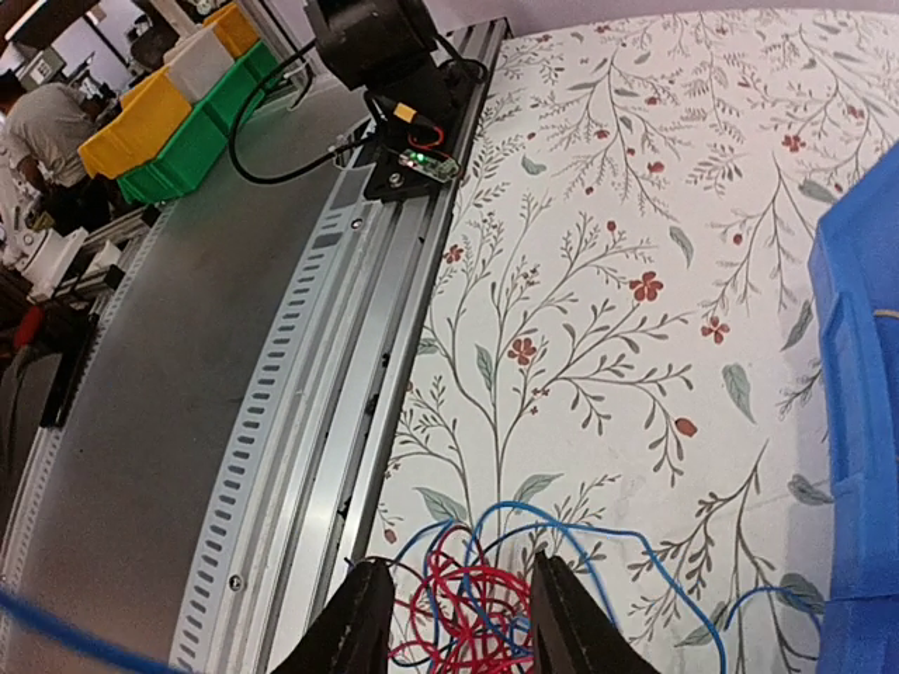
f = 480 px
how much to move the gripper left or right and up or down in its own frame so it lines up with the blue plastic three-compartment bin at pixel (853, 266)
It's 16.2 cm to the right and 5.0 cm up in the gripper's frame.

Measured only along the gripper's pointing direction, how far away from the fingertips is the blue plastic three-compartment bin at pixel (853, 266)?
Looks like 8.0 cm.

